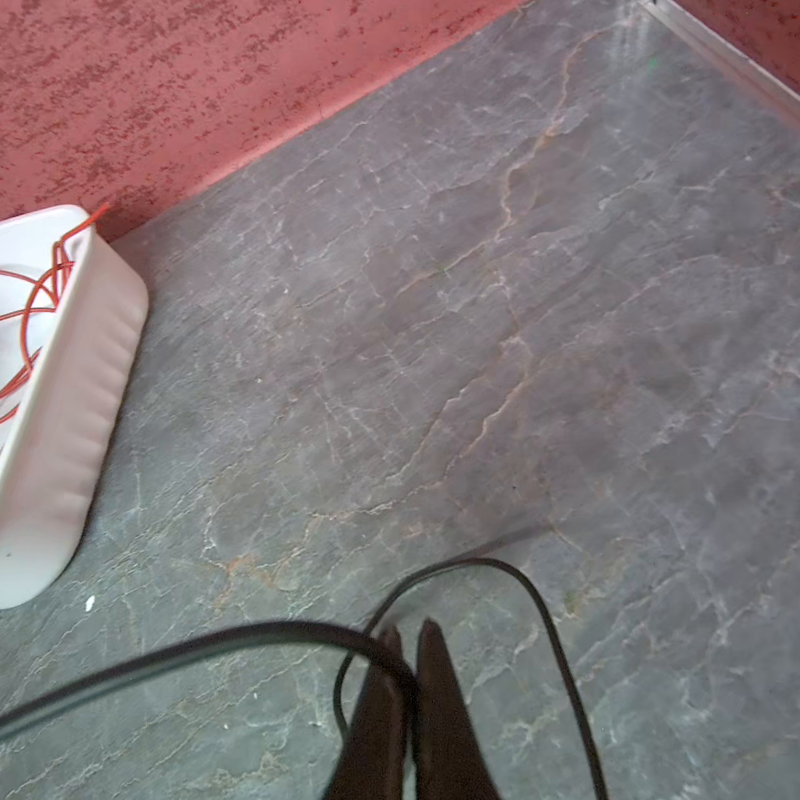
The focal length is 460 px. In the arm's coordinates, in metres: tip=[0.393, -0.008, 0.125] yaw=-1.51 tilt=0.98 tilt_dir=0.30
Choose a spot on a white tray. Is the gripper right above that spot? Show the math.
White tray: pixel (25, 476)
Spot straight below the gripper: (489, 648)
Gap right in the picture ≈ -0.222 m
Gap up in the picture ≈ 0.074 m
Picture right, in the arm's axes = (cos(yaw), sin(yaw)) = (cos(-1.51), sin(-1.51)) = (0.061, -0.998)
Picture up, in the arm's axes = (-sin(yaw), cos(yaw)) = (0.998, 0.061)
Move = gap right × picture right + gap up × picture up = -0.222 × (0.061, -0.998) + 0.074 × (0.998, 0.061) = (0.060, 0.226) m
Goal = tip + move = (0.393, -0.008) + (0.060, 0.226) = (0.453, 0.218) m
Length of the move = √(0.060² + 0.226²) = 0.234 m
Lined up (within 0.02 m)? 0.234 ≥ 0.02, so no
